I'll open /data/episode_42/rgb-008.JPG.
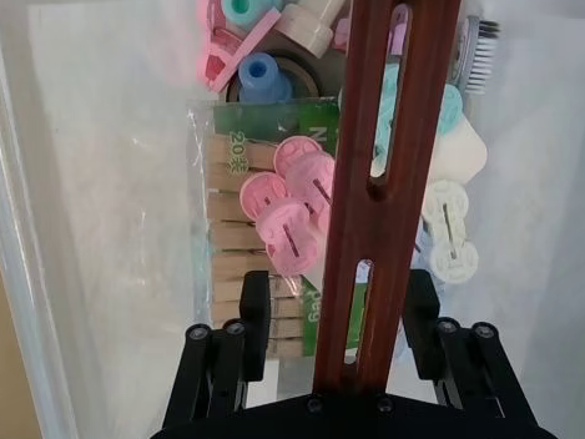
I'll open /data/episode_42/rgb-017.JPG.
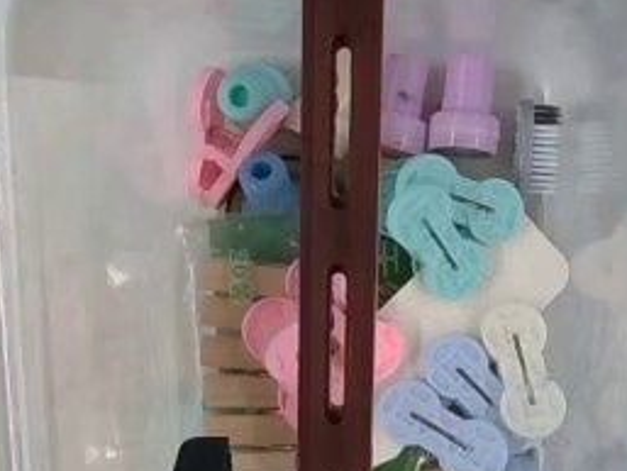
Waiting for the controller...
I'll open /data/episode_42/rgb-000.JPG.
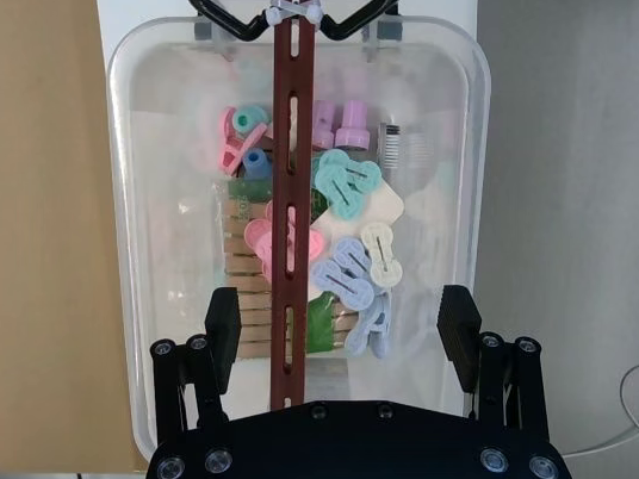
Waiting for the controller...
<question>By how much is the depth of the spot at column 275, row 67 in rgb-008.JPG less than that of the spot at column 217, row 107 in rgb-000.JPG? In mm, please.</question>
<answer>142</answer>
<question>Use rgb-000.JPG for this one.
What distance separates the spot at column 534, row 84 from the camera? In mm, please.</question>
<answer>901</answer>
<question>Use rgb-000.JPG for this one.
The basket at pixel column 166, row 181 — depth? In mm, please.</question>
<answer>391</answer>
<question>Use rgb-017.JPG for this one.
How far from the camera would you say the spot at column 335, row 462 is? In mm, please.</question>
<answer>229</answer>
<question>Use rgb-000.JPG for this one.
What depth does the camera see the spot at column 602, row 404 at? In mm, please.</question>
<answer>1066</answer>
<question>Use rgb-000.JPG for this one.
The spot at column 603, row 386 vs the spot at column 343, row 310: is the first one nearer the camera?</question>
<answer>No</answer>
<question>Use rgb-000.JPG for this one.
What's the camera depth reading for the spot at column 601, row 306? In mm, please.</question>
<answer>1016</answer>
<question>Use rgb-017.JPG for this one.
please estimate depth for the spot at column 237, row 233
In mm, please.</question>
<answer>383</answer>
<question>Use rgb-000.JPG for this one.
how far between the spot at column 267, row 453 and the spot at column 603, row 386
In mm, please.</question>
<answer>1182</answer>
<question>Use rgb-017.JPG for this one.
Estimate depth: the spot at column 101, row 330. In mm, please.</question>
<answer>409</answer>
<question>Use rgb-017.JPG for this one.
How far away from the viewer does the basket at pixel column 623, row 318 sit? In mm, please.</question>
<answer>387</answer>
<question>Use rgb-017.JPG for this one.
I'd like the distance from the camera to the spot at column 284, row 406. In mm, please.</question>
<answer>366</answer>
